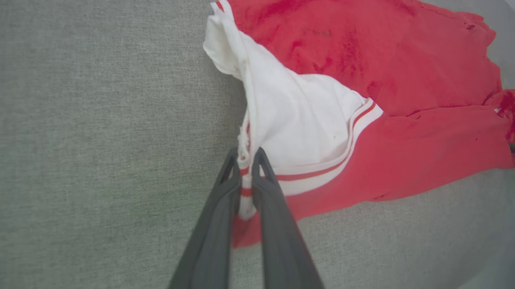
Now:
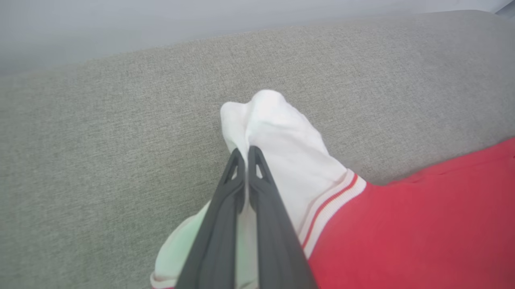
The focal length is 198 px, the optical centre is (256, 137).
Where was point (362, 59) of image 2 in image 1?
out of view
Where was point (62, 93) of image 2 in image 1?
out of view
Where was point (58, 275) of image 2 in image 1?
[125, 9]
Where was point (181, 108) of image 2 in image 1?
out of view
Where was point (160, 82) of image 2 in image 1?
out of view
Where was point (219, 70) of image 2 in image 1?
out of view
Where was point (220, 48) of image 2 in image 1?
out of view
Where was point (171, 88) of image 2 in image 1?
out of view
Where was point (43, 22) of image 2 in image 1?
out of view
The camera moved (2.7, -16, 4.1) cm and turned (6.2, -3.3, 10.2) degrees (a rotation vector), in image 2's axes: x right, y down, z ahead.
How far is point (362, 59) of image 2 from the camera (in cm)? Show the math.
Same point in image 1: out of view, so can't triangulate
Estimated depth ~ 24.2 cm
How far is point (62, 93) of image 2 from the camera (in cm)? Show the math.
Same point in image 1: out of view, so can't triangulate
Estimated depth ~ 17.6 cm
